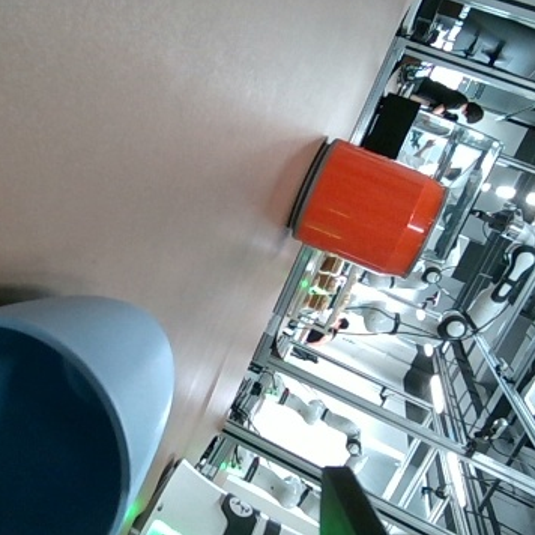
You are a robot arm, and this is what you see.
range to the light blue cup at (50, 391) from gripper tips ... 7.3 cm.
